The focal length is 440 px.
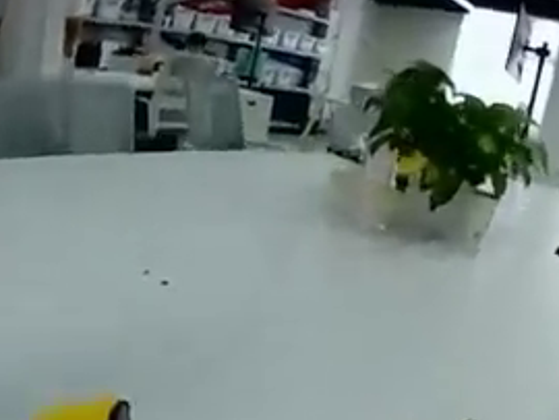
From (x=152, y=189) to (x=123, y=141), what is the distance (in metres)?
0.44

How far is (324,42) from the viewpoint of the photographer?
6341 mm

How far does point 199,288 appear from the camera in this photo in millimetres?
539

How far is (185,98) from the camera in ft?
8.71

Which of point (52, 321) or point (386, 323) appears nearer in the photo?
point (52, 321)

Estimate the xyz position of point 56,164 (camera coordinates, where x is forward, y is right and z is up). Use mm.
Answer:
(899, -513, 98)

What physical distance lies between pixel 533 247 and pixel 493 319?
1.443 feet

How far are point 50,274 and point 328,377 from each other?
0.36 metres

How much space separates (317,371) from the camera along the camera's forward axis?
417 mm

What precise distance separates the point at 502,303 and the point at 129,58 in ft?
13.72

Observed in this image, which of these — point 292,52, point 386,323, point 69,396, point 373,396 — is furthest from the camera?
point 292,52

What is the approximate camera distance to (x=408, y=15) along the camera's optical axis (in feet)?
19.27

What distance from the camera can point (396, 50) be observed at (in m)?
6.05

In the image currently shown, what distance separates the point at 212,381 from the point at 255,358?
5.9 centimetres

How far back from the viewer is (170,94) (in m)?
2.69

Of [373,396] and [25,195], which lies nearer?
[373,396]

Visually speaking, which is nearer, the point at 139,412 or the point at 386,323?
the point at 139,412

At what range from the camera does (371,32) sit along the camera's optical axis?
20.579ft

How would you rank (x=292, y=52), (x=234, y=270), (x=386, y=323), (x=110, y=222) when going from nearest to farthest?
(x=386, y=323)
(x=234, y=270)
(x=110, y=222)
(x=292, y=52)

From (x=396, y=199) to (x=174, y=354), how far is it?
1.887 ft

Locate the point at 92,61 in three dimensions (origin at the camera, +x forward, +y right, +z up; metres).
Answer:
(4.539, -2.250, 1.657)

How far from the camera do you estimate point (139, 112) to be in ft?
9.15

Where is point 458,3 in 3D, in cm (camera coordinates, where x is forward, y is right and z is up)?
(538.8, 242.5, 301.3)
